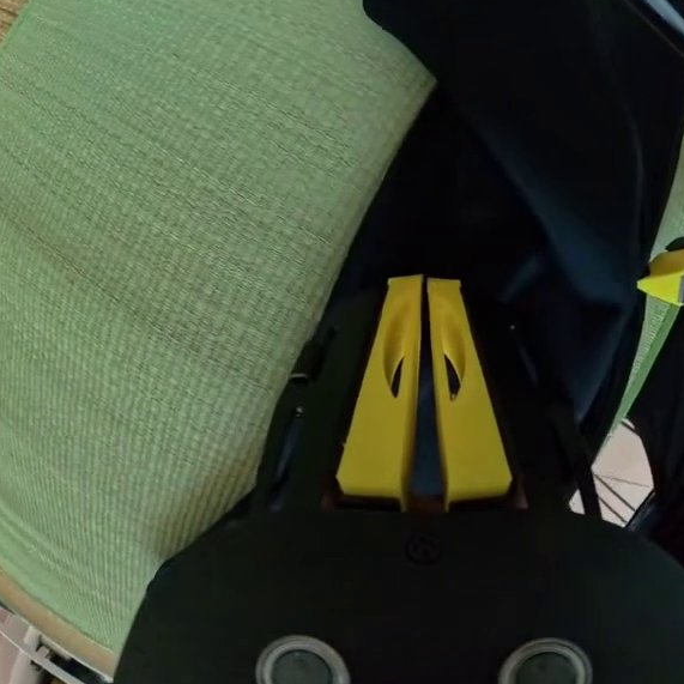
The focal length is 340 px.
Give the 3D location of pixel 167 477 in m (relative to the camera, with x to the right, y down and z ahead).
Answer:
(-0.097, 0.073, 0.167)

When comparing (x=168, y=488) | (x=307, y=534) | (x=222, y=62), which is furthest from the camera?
(x=168, y=488)

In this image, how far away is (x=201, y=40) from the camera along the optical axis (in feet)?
0.364

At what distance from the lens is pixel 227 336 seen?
147 mm

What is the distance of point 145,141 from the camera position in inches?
4.87

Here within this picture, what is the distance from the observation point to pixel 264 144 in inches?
4.94

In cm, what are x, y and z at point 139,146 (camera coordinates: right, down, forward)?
(-9.7, -8.1, 12.4)

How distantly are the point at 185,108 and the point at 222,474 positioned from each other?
0.172m

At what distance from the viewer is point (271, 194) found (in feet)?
0.431

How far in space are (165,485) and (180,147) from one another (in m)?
0.166

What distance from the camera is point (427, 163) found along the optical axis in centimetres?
12.7

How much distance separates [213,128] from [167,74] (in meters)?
0.041

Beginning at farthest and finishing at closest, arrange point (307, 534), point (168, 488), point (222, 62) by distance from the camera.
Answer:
point (168, 488) > point (222, 62) > point (307, 534)

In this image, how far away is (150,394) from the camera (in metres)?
0.154

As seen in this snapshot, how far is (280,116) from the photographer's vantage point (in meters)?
0.122

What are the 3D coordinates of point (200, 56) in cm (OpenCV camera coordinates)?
(-7.4, -12.2, 11.4)

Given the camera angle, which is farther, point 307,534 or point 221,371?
point 221,371

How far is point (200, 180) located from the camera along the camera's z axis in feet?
0.424

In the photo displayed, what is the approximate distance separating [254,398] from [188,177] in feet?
0.327

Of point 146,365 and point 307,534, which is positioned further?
point 146,365

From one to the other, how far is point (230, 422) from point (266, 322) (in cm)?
5.2
